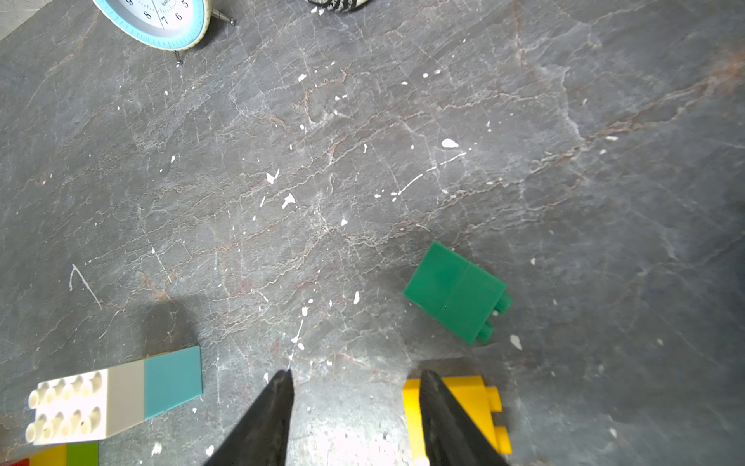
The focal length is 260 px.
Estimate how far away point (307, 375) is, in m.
0.16
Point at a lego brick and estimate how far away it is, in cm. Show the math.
Position in the image: (172, 369)
Endpoints: (145, 383), (201, 381)
Size in pixels = √((201 - 145)² + (383 - 381)²) = 56 px
Physical size ≈ 3.5 cm
Depth = focal length · physical size / size in pixels = 260 · 3.5 / 56 = 16.2 cm
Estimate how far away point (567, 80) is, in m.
0.14
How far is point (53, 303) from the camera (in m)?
0.27
